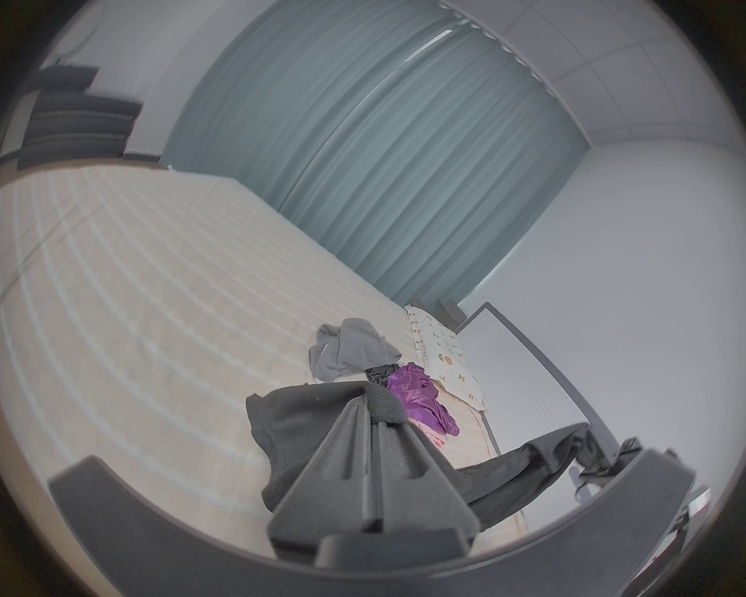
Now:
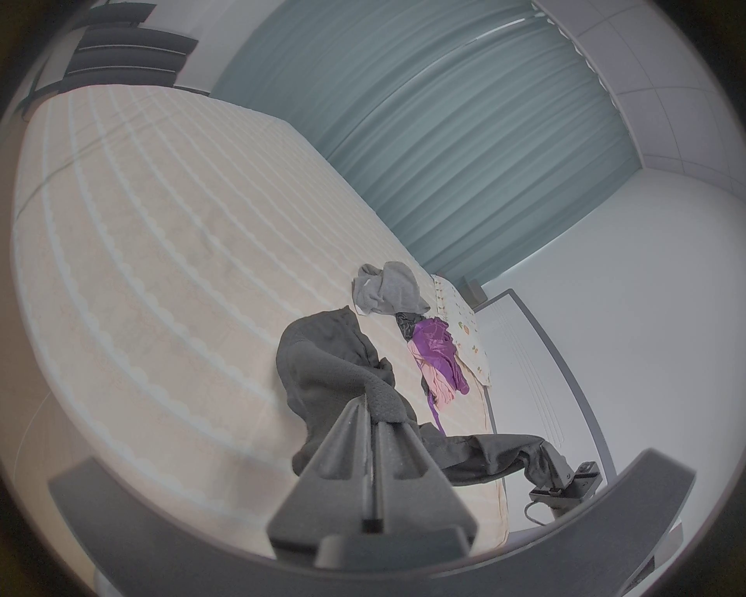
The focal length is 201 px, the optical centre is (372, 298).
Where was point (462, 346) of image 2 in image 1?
[447, 379]
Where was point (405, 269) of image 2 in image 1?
[364, 324]
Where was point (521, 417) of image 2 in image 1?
[524, 435]
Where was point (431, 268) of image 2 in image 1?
[403, 298]
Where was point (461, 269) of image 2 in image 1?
[434, 292]
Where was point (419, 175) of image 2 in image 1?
[374, 209]
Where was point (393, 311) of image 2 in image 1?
[360, 370]
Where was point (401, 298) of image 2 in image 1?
[365, 356]
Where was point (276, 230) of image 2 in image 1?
[216, 316]
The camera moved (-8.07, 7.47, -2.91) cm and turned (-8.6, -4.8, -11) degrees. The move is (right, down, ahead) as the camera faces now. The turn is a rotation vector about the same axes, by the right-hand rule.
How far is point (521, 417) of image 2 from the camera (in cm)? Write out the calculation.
Same point in image 1: (524, 435)
Lens distortion: too large to triangulate
Estimated depth: about 69.7 cm
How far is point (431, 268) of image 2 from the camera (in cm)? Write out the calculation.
Same point in image 1: (403, 298)
Lens distortion: small
Without the rotation = (403, 298) rotated by (8.6, 4.8, 11) degrees = (423, 275)
Disparity in x = 423 - 431 = -8 px, too small to triangulate
Estimated depth: about 171.6 cm
